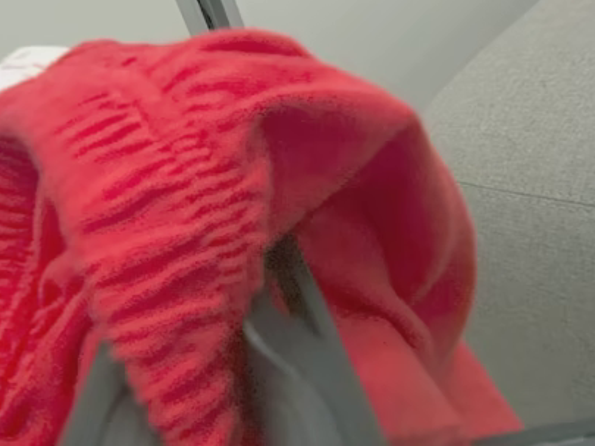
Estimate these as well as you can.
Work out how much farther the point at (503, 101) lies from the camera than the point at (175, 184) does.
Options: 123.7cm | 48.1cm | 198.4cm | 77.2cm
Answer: 48.1cm
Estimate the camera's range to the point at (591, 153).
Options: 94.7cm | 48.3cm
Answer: 48.3cm
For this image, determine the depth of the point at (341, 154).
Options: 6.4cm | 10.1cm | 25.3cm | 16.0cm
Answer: 10.1cm
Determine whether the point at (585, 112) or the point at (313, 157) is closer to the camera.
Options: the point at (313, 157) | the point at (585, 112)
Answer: the point at (313, 157)
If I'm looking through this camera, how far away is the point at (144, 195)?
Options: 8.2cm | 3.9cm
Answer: 8.2cm
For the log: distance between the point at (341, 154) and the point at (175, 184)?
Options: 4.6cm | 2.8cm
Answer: 2.8cm
